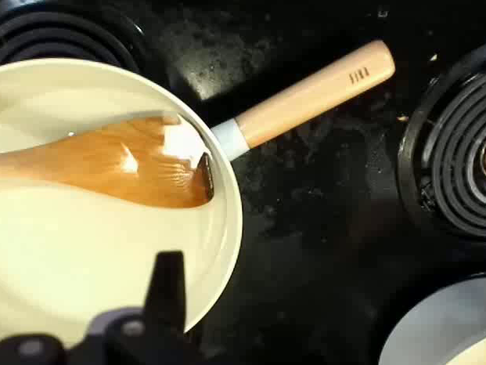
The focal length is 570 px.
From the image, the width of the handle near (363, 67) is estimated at 3.2 cm.
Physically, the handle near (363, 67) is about 14.1 cm in length.
